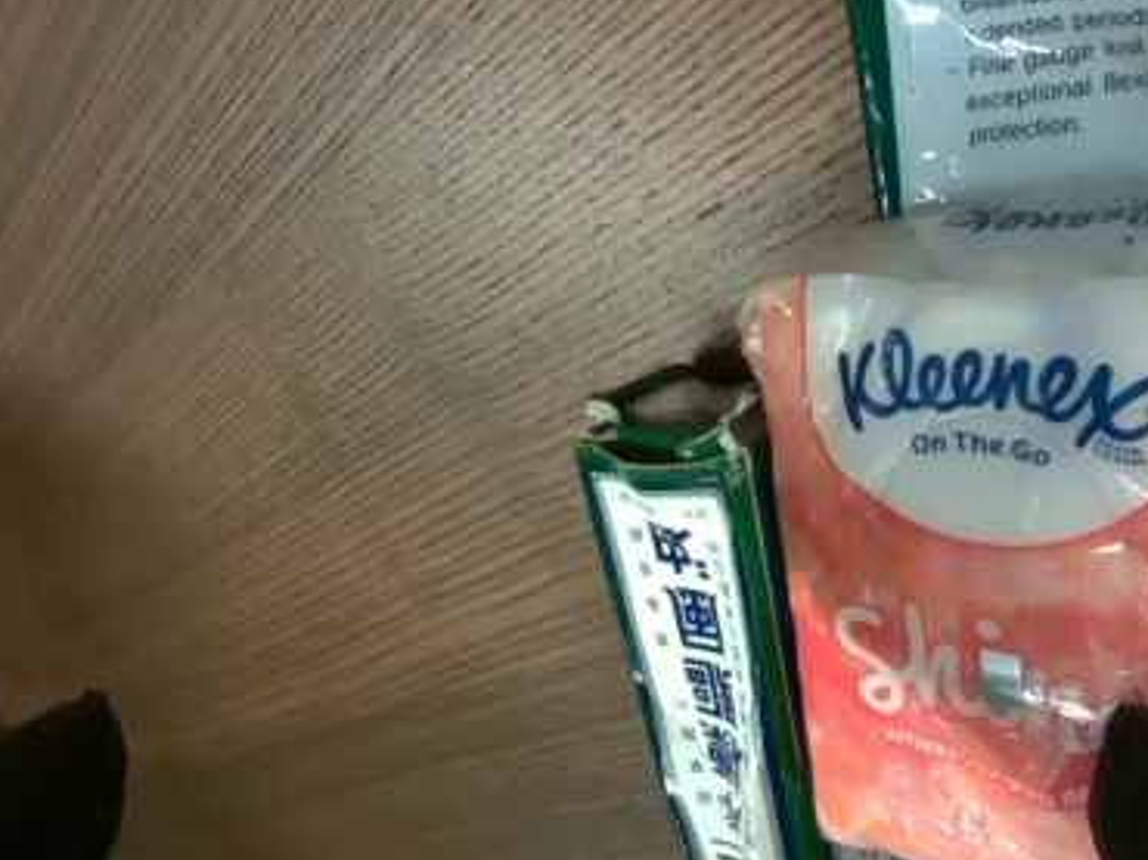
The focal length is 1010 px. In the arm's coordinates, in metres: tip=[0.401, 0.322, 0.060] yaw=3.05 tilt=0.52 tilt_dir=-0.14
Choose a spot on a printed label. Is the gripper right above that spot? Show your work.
Printed label: at (1006, 398)
Where the gripper would land: (759, 560)
Error right in the image ~ 0.027 m
Error up in the image ~ 0.032 m
Image right, in the arm's axes = (cos(yaw), sin(yaw)) = (cos(3.05), sin(3.05)) = (-0.996, 0.091)
Image up, in the arm's axes = (-sin(yaw), cos(yaw)) = (-0.091, -0.996)
Move = error right * image right + error up * image up = 0.027 * (-0.996, 0.091) + 0.032 * (-0.091, -0.996) = (-0.030, -0.029) m
Goal = tip + move = (0.401, 0.322) + (-0.030, -0.029) = (0.371, 0.293) m
Distance to move = sqrt((-0.030)**2 + (-0.029)**2) = 0.042 m
Lined up (within 0.02 m)? 0.042 >= 0.02, so no
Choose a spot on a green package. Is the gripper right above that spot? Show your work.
Green package: at (674, 442)
Where the gripper would land: (759, 560)
Error right in the image ~ -0.012 m
Error up in the image ~ 0.012 m
Image right, in the arm's axes = (cos(yaw), sin(yaw)) = (cos(3.05), sin(3.05)) = (-0.996, 0.091)
Image up, in the arm's axes = (-sin(yaw), cos(yaw)) = (-0.091, -0.996)
Move = error right * image right + error up * image up = -0.012 * (-0.996, 0.091) + 0.012 * (-0.091, -0.996) = (0.011, -0.013) m
Goal = tip + move = (0.401, 0.322) + (0.011, -0.013) = (0.412, 0.309) m
Distance to move = sqrt(0.011**2 + (-0.013)**2) = 0.017 m
Lined up (within 0.02 m)? 0.017 < 0.02, so yes
